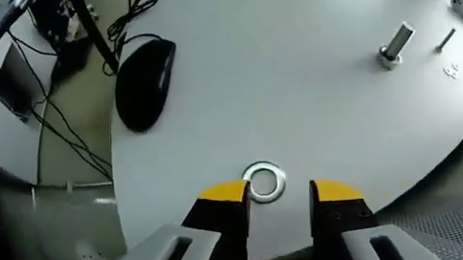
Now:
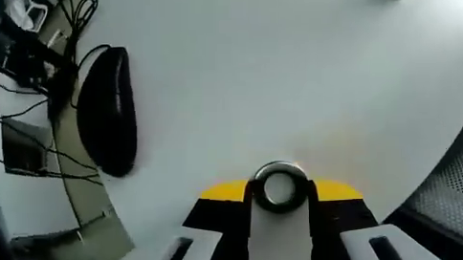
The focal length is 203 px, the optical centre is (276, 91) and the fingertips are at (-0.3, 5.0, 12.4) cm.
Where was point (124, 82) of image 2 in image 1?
[169, 67]
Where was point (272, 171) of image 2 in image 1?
[259, 169]
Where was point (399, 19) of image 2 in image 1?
[385, 88]
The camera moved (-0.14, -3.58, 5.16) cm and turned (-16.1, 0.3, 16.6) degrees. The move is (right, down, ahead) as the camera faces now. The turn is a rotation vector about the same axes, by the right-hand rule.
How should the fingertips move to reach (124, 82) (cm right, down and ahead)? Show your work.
In image 1: (169, 67)
Lens distortion: too large to triangulate
Depth ~ 13.1 cm
Right of the camera ~ -12.4 cm
Down from the camera ~ -0.7 cm
Offset = (right, down, depth) - fingertips = (-12.4, -0.7, 13.1) - (-0.3, 5.0, 12.4) = (-12.1, -5.7, 0.7) cm
Is that point where the fingertips would close? no
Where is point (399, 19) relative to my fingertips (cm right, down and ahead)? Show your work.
In image 1: (385, 88)
Lens distortion: too large to triangulate
Depth ~ 15.7 cm
Right of the camera ~ 11.5 cm
Down from the camera ~ -6.8 cm
Offset = (right, down, depth) - fingertips = (11.5, -6.8, 15.7) - (-0.3, 5.0, 12.4) = (11.8, -11.8, 3.3) cm
Is that point where the fingertips would close? no
